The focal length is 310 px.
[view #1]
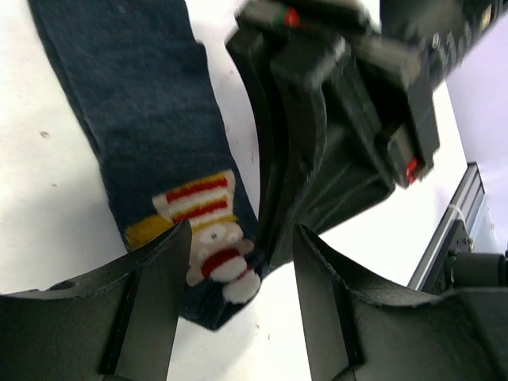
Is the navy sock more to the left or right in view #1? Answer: left
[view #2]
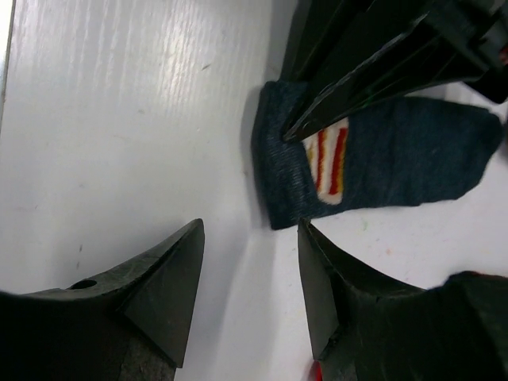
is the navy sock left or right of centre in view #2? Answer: right
